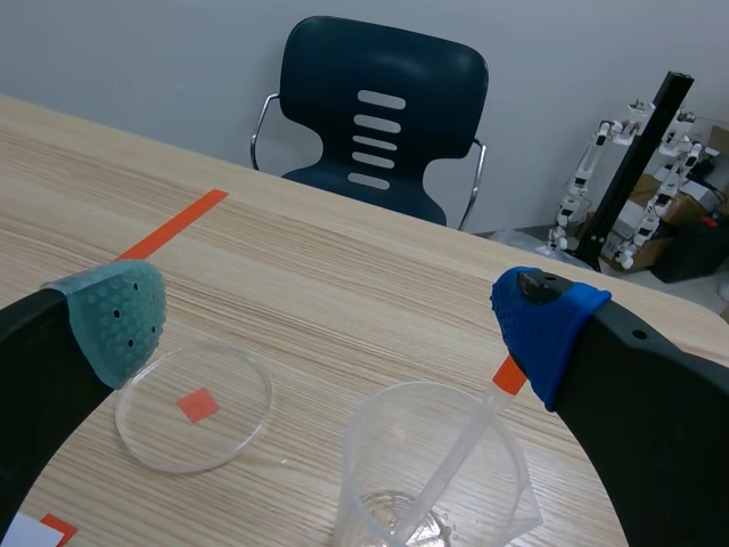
**What's the distance from my viewpoint to the spot at (658, 323)? Answer in cm. No need to be exact. Don't use digits.**
Forty-two centimetres

**What's the distance from my viewpoint to the spot at (95, 292)? Answer in cm. No need to be exact. Don't use digits.**
Nine centimetres

**What's the distance from my viewpoint to the spot at (643, 402)? Answer in cm. No need to be exact. Don't use digits.**
Seven centimetres

**What's the distance from my viewpoint to the spot at (234, 397)? Answer in cm. No need to be exact. Don't use digits.**
Twenty-nine centimetres

**What's the distance from my viewpoint to the spot at (37, 221)? Answer in cm. No need to be exact. Don't use digits.**
Forty centimetres

